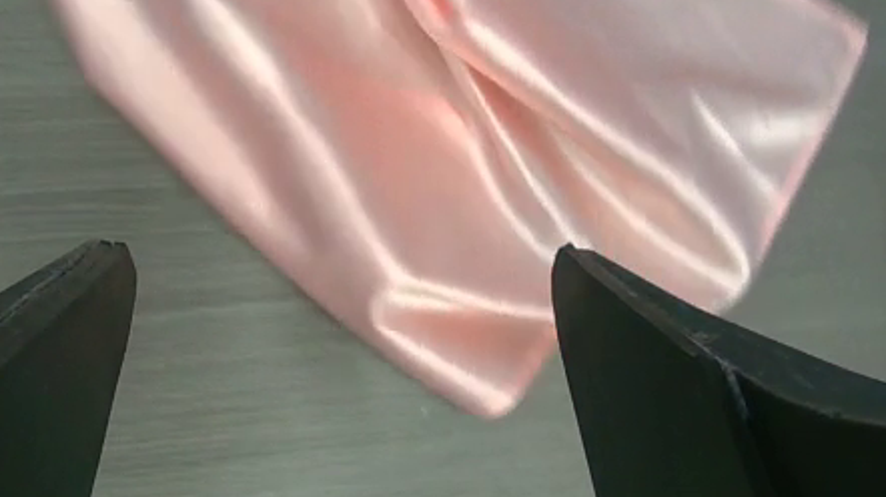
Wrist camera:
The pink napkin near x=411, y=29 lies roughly 0.243 m from the fingertips.
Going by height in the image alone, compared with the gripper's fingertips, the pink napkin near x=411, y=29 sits higher.
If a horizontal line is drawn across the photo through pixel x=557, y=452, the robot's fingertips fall above it.
